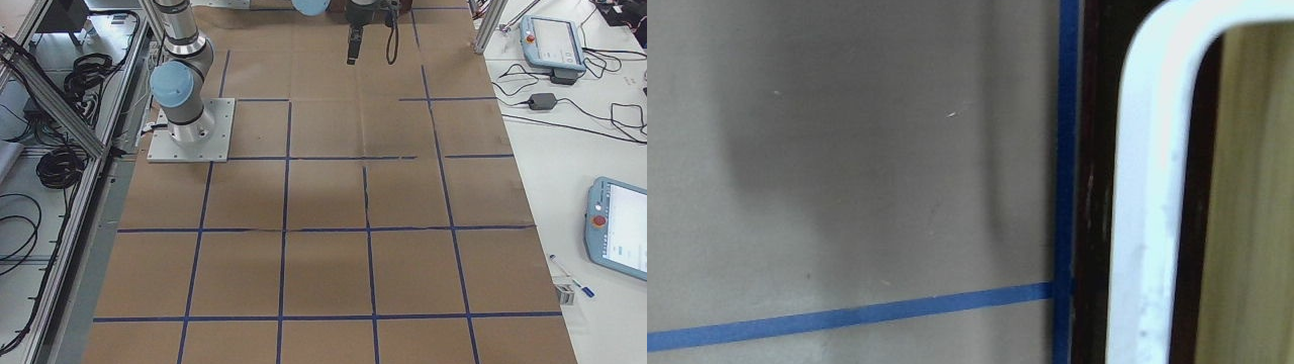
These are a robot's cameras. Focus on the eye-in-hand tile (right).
Operator: distance from fingertips to the white handle at pixel (1145, 228)? Report lengths in cm.
Robot: 6.1
